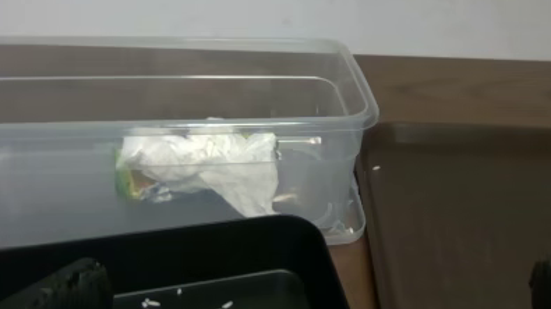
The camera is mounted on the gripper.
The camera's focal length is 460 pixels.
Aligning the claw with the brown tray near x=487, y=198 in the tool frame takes 14.1 cm right and 15.1 cm down.
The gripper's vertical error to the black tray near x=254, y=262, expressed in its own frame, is 13.8 cm down.
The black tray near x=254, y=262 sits 20.8 cm from the gripper's fingertips.
